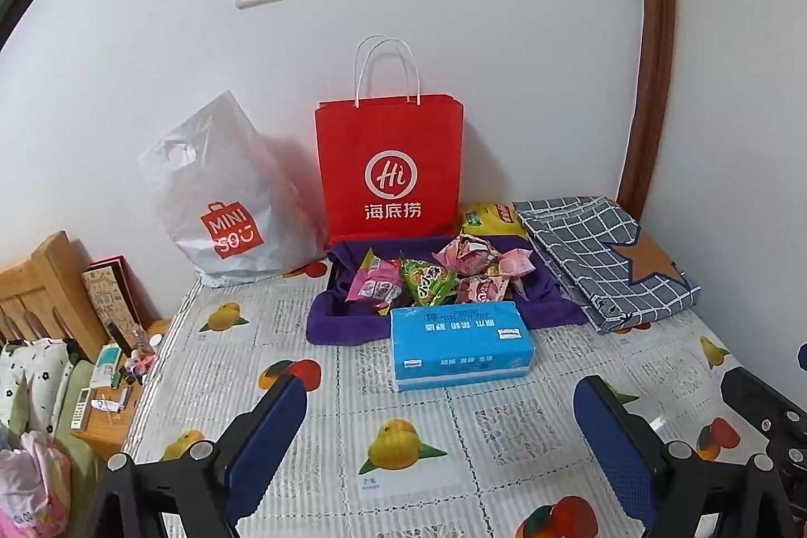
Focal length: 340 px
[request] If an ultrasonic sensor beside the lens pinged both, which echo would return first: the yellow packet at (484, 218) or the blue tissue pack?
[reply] the blue tissue pack
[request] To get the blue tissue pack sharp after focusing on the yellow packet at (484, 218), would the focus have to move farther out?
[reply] no
